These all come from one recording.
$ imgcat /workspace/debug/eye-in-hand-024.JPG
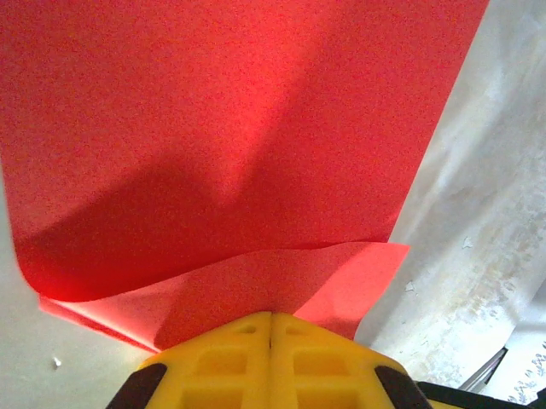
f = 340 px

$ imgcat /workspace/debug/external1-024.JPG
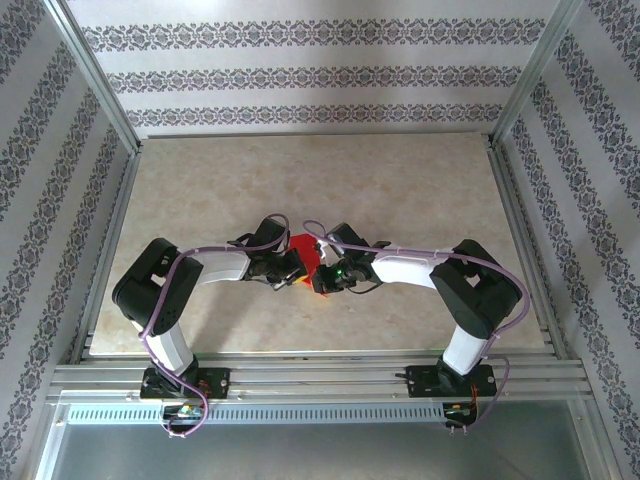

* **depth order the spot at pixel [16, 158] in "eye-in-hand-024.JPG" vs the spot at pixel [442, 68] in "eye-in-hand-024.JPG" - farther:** The spot at pixel [442, 68] in "eye-in-hand-024.JPG".
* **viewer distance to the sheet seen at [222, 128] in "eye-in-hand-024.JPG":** 60 mm.
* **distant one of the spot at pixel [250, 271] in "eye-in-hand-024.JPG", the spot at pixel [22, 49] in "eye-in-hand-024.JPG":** The spot at pixel [250, 271] in "eye-in-hand-024.JPG".
